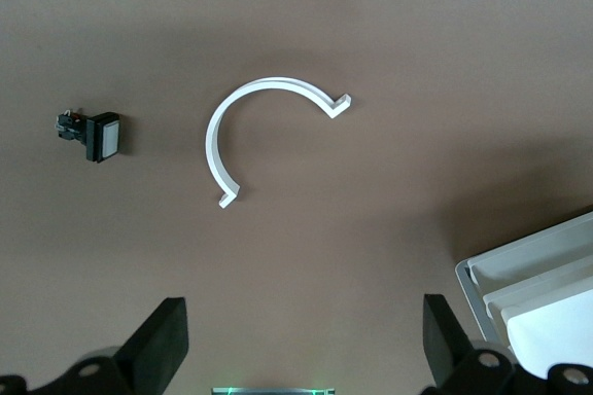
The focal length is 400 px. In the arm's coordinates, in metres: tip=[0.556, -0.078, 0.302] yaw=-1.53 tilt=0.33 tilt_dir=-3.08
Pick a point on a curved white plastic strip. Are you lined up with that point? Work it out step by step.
Curved white plastic strip: pixel (333, 107)
Going straight down, the gripper lands at: (320, 104)
Error right in the image ≈ 0.013 m
Error up in the image ≈ -0.006 m
Image right, in the arm's axes = (cos(yaw), sin(yaw)) = (cos(-1.53), sin(-1.53)) = (0.041, -0.999)
Image up, in the arm's axes = (-sin(yaw), cos(yaw)) = (0.999, 0.041)
Move = error right * image right + error up * image up = 0.013 * (0.041, -0.999) + (-0.006) * (0.999, 0.041) = (-0.005, -0.013) m
Target = tip + move = (0.556, -0.078) + (-0.005, -0.013) = (0.551, -0.091) m
Distance to move = sqrt((-0.005)^2 + (-0.013)^2) = 0.014 m
Lined up (within 0.02 m)? 0.014 < 0.02, so yes
